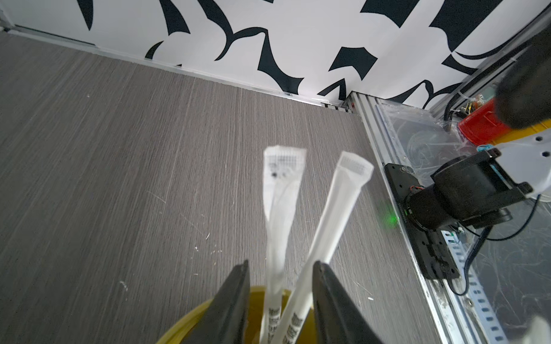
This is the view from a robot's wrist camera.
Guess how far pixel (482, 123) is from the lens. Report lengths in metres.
0.550 m.
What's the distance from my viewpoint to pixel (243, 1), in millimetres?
353 mm.
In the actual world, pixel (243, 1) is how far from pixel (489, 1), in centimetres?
48.2 cm.
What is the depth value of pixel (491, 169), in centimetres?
25.9 cm.
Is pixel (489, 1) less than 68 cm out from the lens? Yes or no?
Yes.
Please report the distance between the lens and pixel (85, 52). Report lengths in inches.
13.6 in.
